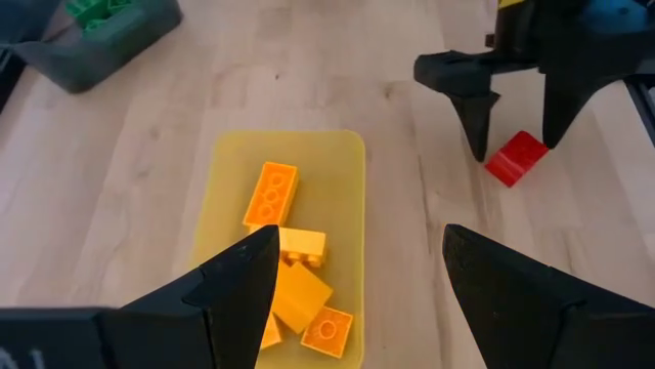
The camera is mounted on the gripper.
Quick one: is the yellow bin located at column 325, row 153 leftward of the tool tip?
yes
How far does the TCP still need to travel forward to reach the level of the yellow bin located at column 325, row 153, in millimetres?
191 millimetres more.
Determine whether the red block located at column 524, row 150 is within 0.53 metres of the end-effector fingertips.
yes
